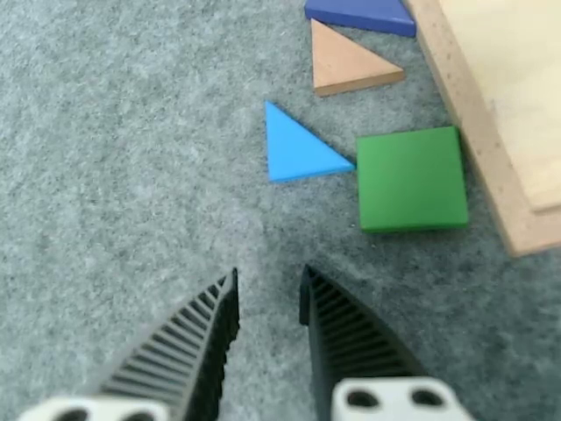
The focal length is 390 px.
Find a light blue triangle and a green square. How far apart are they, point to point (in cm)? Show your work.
Light blue triangle: pixel (296, 155), depth: about 14.3 cm
Green square: pixel (412, 188), depth: about 12.6 cm
Offset in the image plane: about 3.8 cm
Depth offset = 14.3 - 12.6 = 1.7 cm
Total distance = sqrt(offset in the image plane^2 + depth offset^2) = sqrt(3.8^2 + 1.7^2) = 4.2 cm
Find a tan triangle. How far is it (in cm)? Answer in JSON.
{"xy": [345, 66], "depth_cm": 14.6}
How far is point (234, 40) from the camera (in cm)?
16.5
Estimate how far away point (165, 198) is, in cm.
15.8
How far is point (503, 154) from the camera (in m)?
0.124
